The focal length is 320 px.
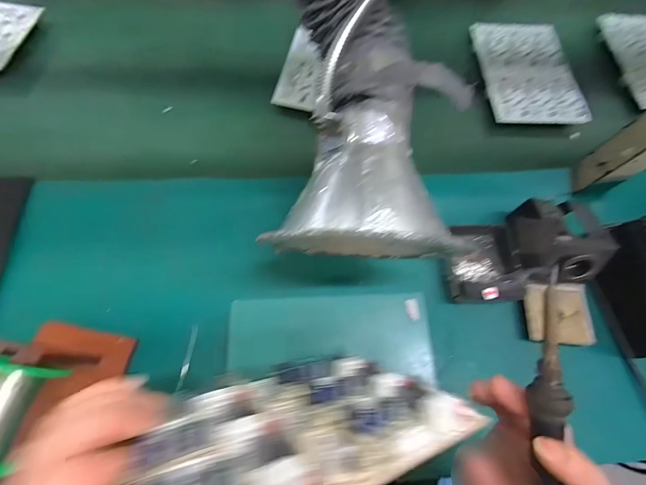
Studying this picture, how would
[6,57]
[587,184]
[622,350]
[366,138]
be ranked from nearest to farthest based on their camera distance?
[366,138]
[622,350]
[587,184]
[6,57]

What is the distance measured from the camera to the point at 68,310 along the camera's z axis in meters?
0.382

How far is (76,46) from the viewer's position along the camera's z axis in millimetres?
498

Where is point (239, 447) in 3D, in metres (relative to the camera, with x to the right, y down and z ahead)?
(-0.041, 0.100, 0.155)

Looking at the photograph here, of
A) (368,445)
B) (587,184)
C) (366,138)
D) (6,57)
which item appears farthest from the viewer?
(6,57)

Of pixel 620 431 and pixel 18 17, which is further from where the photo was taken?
pixel 18 17

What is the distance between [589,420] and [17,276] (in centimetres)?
71.1

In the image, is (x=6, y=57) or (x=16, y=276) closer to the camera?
(x=16, y=276)

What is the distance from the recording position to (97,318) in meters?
0.390

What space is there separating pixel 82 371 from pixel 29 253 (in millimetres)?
172

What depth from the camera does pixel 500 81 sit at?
484 mm

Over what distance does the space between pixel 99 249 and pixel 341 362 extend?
355mm

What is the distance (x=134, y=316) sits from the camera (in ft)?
1.345

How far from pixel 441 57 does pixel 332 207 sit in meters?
0.643

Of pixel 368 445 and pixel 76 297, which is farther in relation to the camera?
pixel 76 297

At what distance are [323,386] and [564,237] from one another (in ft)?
0.983

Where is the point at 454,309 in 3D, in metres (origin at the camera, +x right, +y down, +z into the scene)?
(0.159, 0.081, 0.382)

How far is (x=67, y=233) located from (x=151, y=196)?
0.109m

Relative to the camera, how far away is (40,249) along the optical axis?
38.6cm

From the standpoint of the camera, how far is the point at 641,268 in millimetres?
337

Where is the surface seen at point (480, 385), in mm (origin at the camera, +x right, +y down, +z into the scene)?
(107, 98, 216)

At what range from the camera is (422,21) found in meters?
0.687

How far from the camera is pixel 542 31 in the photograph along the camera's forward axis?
0.525 metres
